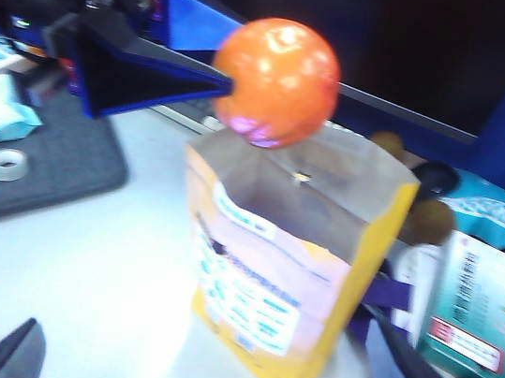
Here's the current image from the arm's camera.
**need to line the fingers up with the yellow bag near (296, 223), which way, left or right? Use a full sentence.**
To center on the yellow bag, the arm must translate right.

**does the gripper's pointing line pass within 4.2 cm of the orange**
yep

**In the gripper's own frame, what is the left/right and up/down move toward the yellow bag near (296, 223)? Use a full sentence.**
Move the gripper 5.2 cm to the right and 19.2 cm down.

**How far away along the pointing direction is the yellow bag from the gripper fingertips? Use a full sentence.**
Ignoring sideways offset, the yellow bag is ahead of the fingertips along the gripper's pointing direction by 26.3 cm.

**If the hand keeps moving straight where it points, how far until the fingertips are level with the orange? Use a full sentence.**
The fingertips would draw level with the orange after a forward move of 15.9 cm.

